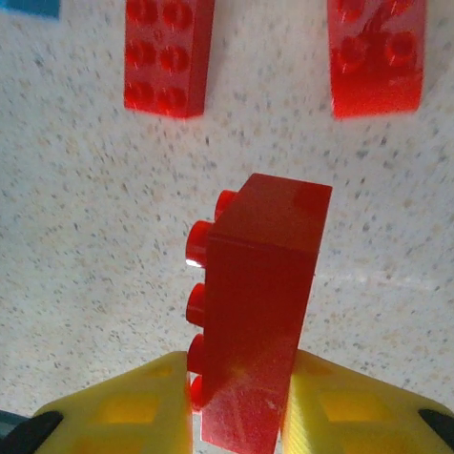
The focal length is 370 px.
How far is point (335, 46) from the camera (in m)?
0.132
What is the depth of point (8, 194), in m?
0.236
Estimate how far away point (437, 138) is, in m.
0.151
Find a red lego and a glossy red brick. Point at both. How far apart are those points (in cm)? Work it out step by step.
Red lego: at (257, 253), depth ≈ 6.4 cm
Glossy red brick: at (376, 35), depth ≈ 12.6 cm
Offset across the image ≈ 8.4 cm
Depth offset = 12.6 − 6.4 = 6.2 cm
Distance = √(offset across the image² + depth offset²) = √(8.4² + 6.2²) = 10.4 cm
